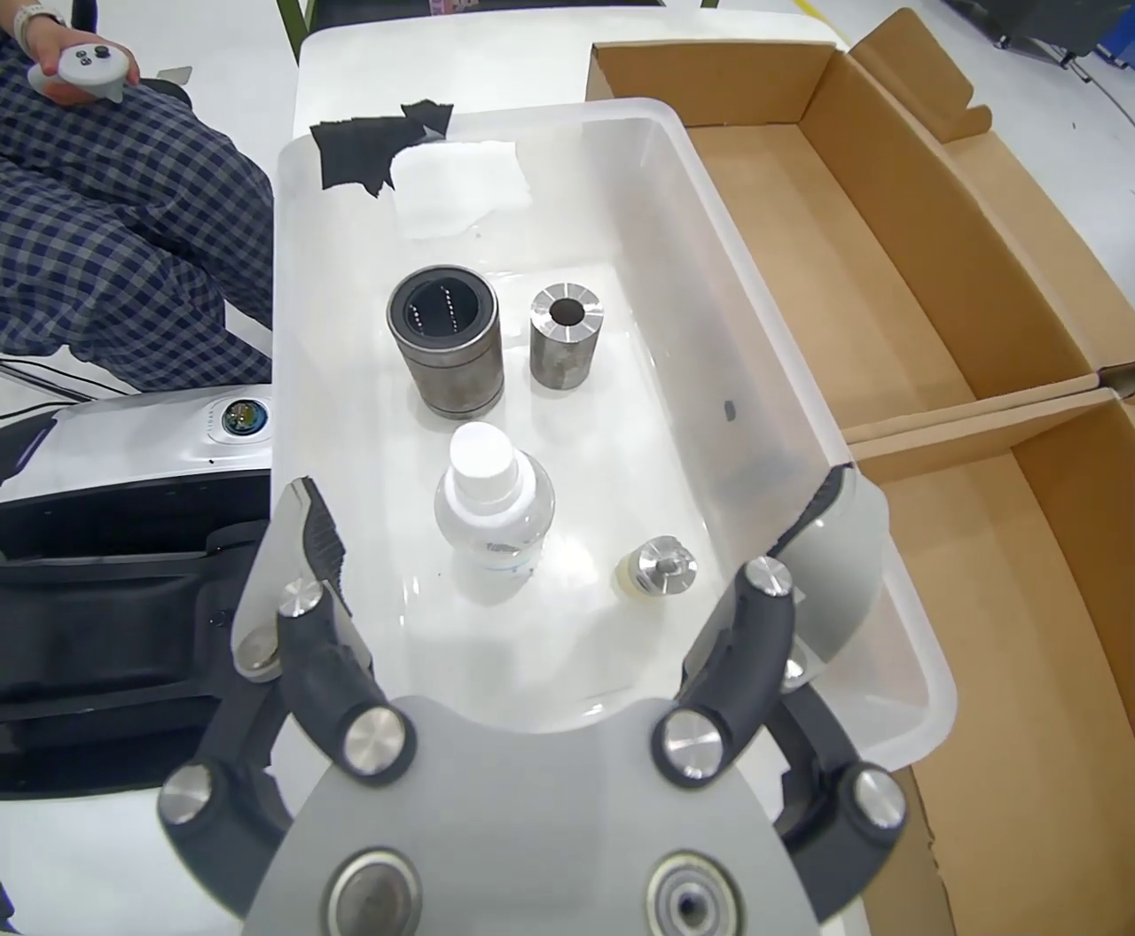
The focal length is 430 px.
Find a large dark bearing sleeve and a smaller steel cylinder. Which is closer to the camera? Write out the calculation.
Large dark bearing sleeve: pixel (447, 348), depth ≈ 18.7 cm
Smaller steel cylinder: pixel (565, 345), depth ≈ 21.5 cm
Depths: 18.7 < 21.5
Closer: large dark bearing sleeve
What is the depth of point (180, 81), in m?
1.285
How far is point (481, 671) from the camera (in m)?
0.202
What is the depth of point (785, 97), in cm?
33.6
